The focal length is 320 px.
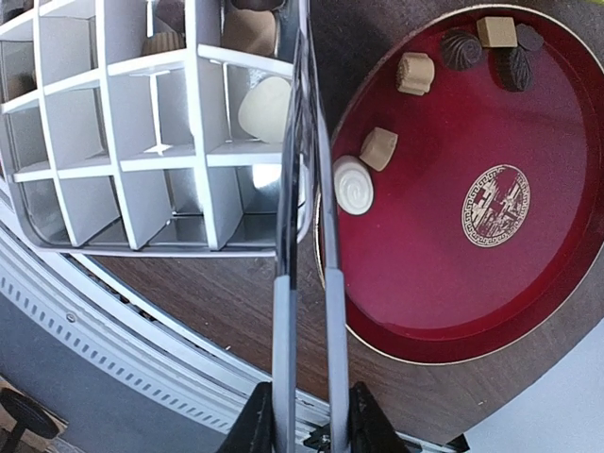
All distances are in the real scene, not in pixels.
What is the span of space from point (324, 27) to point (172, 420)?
417 millimetres

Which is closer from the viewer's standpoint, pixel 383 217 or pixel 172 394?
pixel 383 217

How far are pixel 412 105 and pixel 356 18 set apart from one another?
6.6 centimetres

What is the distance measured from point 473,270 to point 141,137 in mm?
266

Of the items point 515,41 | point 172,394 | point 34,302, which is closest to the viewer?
point 515,41

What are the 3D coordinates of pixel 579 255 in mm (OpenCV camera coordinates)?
(286, 33, 250)

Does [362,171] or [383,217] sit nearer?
[362,171]

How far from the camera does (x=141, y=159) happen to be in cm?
13.6

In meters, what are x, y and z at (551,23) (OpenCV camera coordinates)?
(0.169, -0.139, 0.145)

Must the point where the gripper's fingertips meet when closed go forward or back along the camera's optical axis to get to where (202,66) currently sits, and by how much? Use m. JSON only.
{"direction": "forward", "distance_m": 0.027}

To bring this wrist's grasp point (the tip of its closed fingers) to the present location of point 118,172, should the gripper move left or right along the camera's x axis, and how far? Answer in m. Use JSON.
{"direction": "left", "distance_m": 0.090}

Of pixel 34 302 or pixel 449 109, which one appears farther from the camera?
pixel 34 302

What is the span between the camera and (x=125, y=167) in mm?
134

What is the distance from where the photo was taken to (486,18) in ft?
0.49

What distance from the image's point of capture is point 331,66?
7.04 inches

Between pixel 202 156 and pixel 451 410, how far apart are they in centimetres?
43.7

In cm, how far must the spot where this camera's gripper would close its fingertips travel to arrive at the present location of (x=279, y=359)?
2.8

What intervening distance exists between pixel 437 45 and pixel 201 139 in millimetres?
155

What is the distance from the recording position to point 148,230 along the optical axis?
161 mm

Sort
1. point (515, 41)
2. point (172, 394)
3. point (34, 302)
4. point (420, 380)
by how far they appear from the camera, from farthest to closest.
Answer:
point (420, 380) > point (172, 394) > point (34, 302) > point (515, 41)

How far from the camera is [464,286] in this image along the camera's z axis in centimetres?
25.7

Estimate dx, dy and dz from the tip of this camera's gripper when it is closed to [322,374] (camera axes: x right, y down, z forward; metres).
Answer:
(0.014, 0.093, 0.199)

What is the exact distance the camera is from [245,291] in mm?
241

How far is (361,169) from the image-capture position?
0.636 feet

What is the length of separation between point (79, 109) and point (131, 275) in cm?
13.6

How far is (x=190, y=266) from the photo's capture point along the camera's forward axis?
228 mm

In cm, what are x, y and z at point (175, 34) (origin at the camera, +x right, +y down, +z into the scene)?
(-7.2, -10.4, 14.4)
